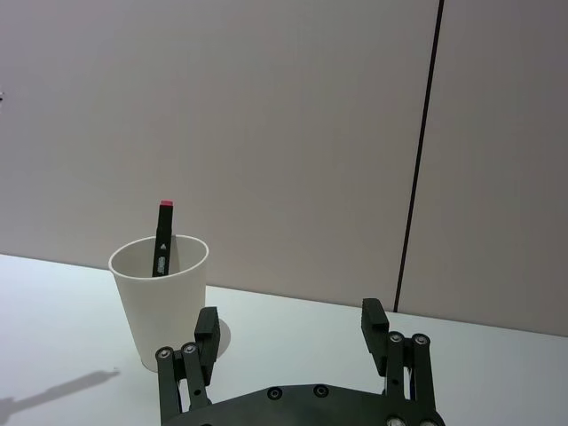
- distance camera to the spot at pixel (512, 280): 38.7 cm
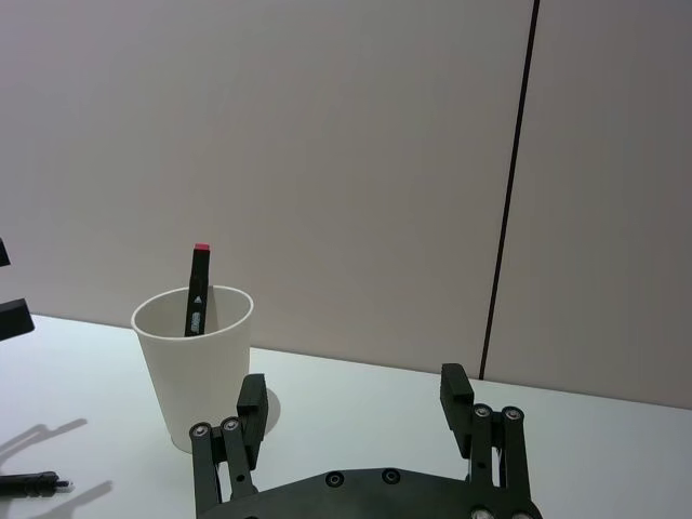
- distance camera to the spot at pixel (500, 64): 33.1 cm
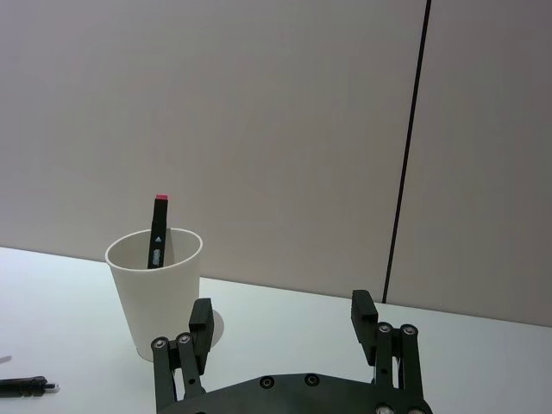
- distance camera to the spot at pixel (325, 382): 10.7 cm
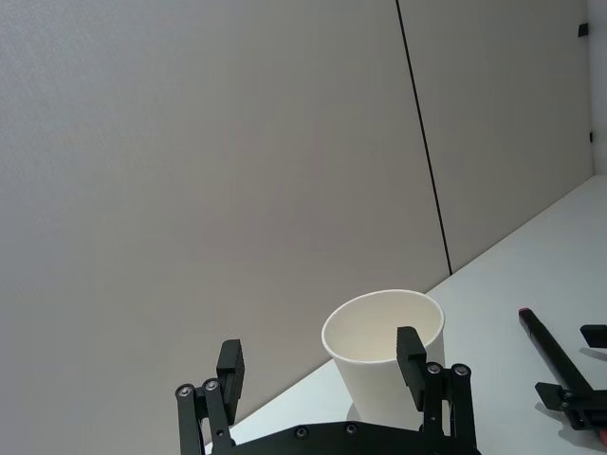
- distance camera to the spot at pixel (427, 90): 45.7 cm
